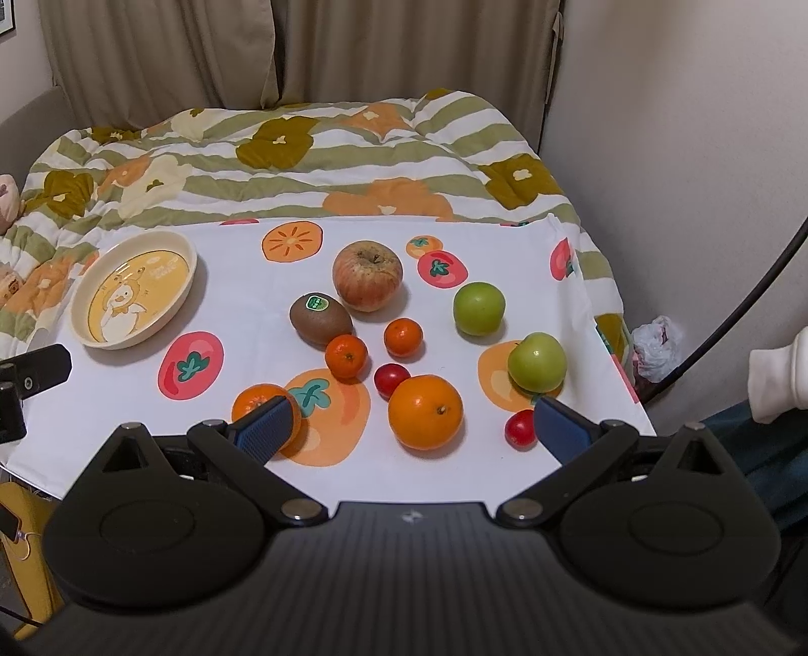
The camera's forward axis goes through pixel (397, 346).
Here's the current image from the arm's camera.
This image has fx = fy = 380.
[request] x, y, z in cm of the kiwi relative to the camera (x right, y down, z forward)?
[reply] [-8.5, 0.7, 34.6]
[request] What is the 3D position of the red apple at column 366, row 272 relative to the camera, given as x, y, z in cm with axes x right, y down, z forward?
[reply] [-4.1, -3.6, 35.3]
